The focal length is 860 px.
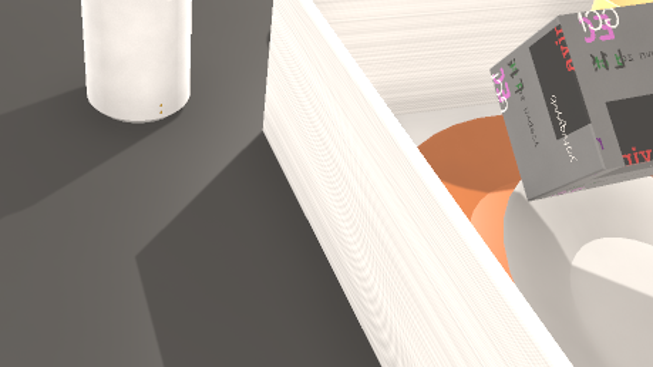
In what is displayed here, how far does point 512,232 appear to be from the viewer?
0.398 m

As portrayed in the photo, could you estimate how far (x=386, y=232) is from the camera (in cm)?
40.5

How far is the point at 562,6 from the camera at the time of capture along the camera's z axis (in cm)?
59.3

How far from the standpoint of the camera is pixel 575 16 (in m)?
0.372

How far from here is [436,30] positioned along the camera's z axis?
567 millimetres

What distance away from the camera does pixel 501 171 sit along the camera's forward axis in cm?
55.3

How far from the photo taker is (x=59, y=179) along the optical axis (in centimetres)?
51.5

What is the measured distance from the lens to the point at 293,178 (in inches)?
20.75

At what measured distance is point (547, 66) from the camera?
38.3 centimetres
